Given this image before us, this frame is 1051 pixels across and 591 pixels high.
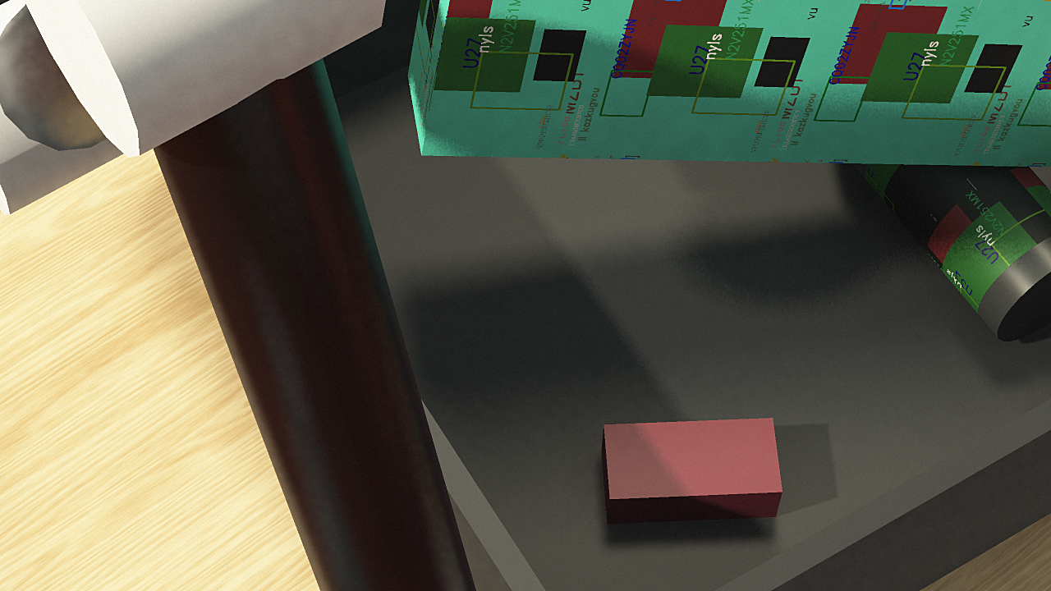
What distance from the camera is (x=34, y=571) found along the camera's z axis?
937 millimetres

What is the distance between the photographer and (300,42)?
499 mm

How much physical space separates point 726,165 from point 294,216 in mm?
549

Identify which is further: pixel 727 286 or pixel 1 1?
pixel 727 286

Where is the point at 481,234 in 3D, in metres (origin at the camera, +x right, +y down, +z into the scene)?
(-0.023, -0.031, 1.034)

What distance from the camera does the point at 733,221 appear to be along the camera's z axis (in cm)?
104.0

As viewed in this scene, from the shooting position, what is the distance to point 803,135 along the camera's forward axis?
936mm

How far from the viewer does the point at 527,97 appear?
0.89 meters

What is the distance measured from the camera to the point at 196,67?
48.4 centimetres

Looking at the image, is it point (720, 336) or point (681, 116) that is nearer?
point (681, 116)

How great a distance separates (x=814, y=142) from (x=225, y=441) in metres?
0.32

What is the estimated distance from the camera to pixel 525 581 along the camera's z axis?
807 mm

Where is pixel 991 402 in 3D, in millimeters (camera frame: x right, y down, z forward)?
(229, 53, 986)

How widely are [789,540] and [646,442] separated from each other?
8.2 centimetres

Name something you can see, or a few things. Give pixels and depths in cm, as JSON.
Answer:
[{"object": "block", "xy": [690, 470], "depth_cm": 93.5}]

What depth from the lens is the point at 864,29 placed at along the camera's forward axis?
0.89 m

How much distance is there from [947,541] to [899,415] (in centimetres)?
10.1

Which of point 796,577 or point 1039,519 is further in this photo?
point 1039,519
